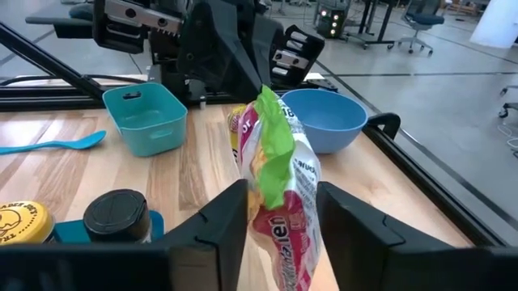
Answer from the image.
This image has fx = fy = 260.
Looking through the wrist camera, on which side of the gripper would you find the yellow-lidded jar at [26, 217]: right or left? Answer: Left.
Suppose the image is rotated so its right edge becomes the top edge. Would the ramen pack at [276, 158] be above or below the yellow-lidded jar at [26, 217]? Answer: Above.
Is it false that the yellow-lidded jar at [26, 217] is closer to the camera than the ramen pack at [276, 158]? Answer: Yes.
